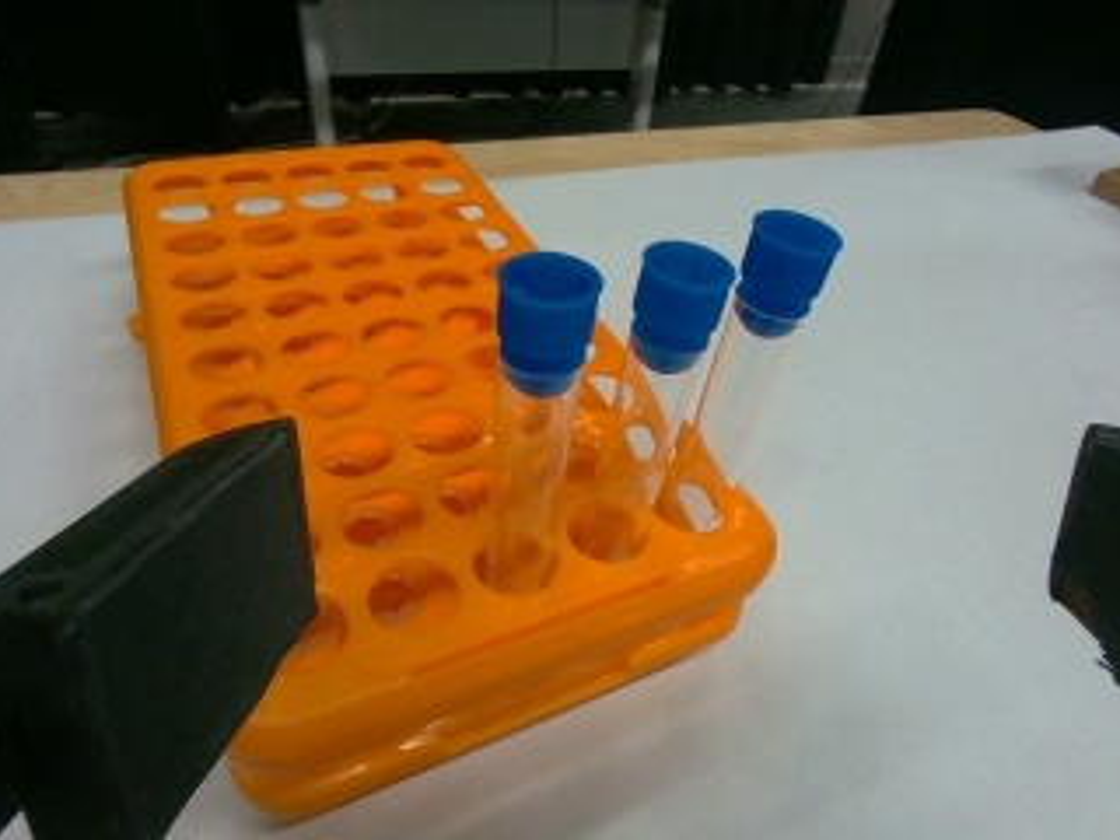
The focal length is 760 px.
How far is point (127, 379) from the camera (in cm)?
26.3
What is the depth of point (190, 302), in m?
0.219
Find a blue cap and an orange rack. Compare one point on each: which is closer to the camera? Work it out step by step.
Blue cap: at (551, 281), depth ≈ 11.9 cm
Orange rack: at (316, 253), depth ≈ 24.9 cm
Compare the depths: 11.9 < 24.9
Answer: blue cap
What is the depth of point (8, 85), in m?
1.543
